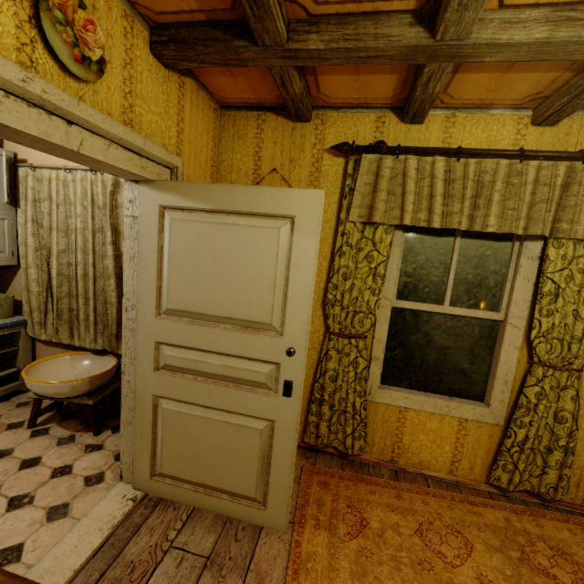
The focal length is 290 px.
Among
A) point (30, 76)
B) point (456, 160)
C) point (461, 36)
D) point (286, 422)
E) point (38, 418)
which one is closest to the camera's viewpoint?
point (30, 76)

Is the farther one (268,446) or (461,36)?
(268,446)

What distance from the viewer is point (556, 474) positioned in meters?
2.16

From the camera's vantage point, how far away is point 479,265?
2.29 meters

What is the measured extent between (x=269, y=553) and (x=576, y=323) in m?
2.52

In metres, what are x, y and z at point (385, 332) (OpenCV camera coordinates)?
(0.77, 0.33, 2.41)

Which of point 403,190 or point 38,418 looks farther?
point 38,418

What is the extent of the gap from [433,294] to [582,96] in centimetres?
143

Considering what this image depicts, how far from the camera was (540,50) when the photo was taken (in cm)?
133

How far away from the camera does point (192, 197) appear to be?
1695 mm

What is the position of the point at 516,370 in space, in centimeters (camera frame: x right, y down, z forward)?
(172, 60, 225)

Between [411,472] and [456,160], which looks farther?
[411,472]

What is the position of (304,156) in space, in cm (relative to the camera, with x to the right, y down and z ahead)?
(10, -110, 237)

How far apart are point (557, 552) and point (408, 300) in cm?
188

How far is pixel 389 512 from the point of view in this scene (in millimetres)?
2088

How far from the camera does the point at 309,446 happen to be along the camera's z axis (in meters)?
2.67

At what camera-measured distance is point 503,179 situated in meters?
1.98

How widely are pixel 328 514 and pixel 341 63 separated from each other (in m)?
2.80

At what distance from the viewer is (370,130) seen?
2248mm

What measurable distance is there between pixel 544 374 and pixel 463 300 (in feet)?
2.41

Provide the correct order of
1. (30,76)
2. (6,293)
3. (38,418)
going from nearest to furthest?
(30,76) → (38,418) → (6,293)

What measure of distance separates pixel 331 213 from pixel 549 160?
1542 millimetres

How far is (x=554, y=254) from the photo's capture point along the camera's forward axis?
2.01m
